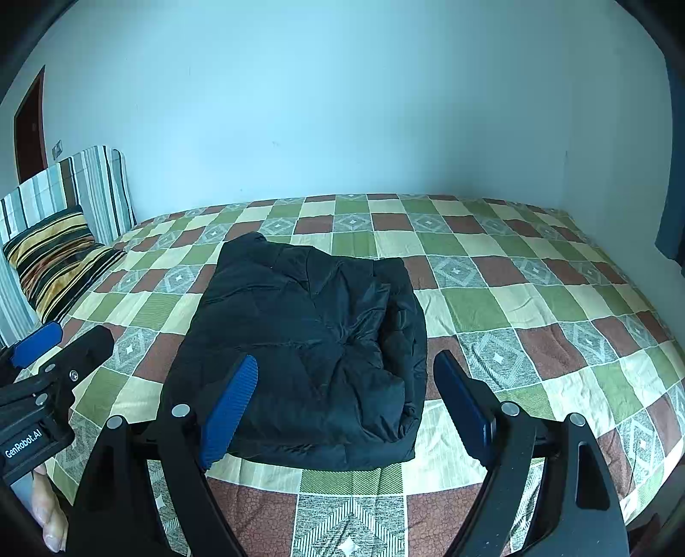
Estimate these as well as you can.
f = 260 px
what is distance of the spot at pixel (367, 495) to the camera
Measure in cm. About 18.8 centimeters.
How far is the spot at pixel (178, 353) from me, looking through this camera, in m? 0.236 meters from the camera.
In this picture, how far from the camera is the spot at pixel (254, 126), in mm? About 749 millimeters from the camera.
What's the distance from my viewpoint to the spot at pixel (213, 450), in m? About 0.064 meters from the camera.
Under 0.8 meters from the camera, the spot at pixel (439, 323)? yes
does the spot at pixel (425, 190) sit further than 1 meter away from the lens no
